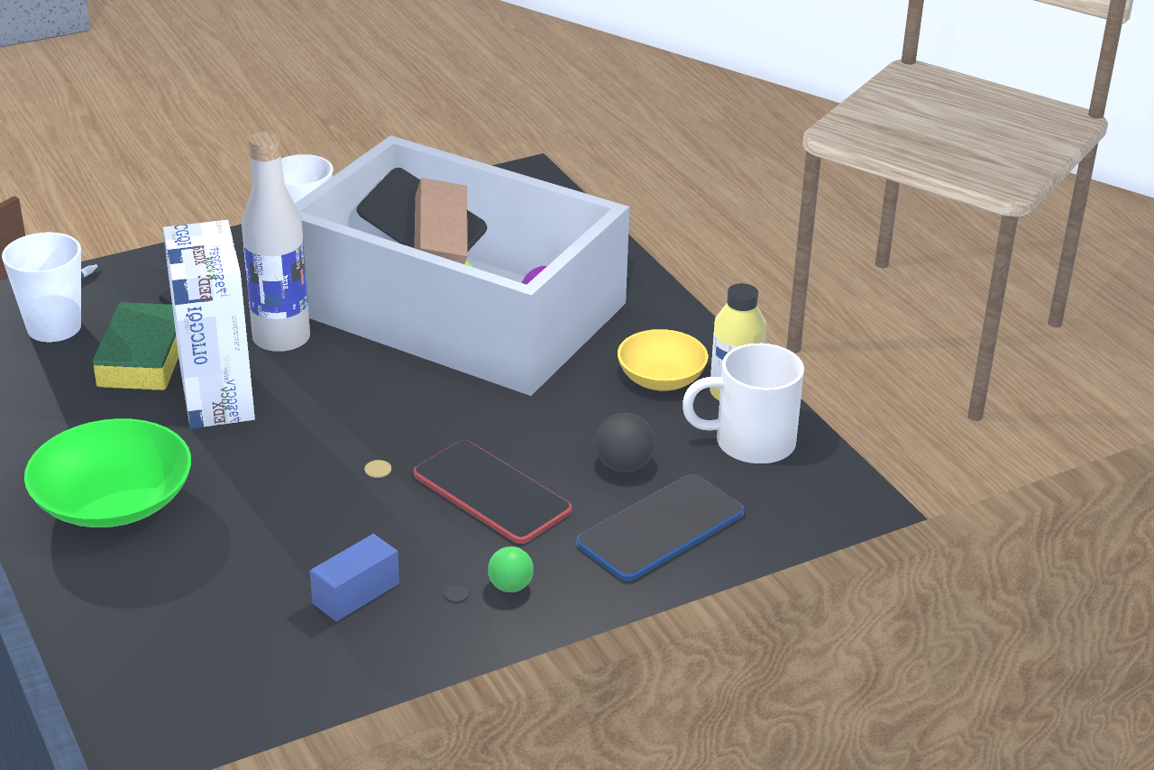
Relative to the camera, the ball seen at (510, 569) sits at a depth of 1.64m.
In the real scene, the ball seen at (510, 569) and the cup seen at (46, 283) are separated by 0.61m, point to point.
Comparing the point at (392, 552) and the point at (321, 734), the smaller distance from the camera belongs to the point at (321, 734).
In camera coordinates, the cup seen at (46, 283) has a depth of 1.92m.
